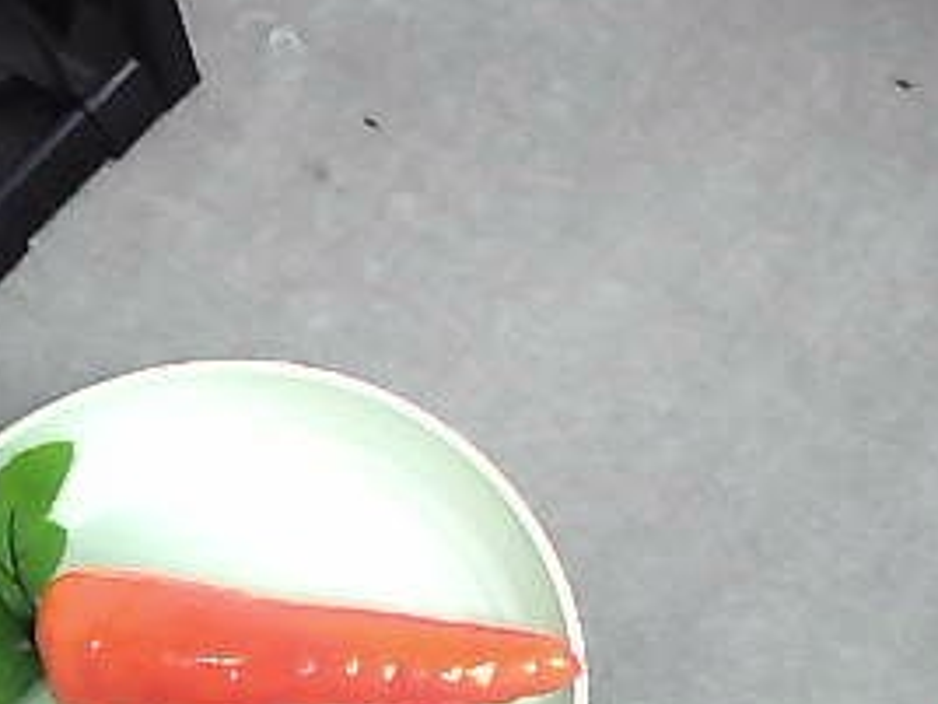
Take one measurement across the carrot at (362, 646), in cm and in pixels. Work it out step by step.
Actual size ~ 13.5 cm
Edges: (36, 646), (568, 646)
Apparent size = 568 - 36 = 532 px
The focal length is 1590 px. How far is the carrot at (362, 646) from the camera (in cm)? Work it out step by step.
Depth = focal length * actual size / apparent size = 1590 * 13.5 / 532 = 40.3 cm
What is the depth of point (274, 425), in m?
0.452
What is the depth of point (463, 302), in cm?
47.9
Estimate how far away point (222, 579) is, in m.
0.445
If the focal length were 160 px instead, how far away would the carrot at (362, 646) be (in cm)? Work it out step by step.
Depth = focal length * actual size / apparent size = 160 * 13.5 / 532 = 4.1 cm
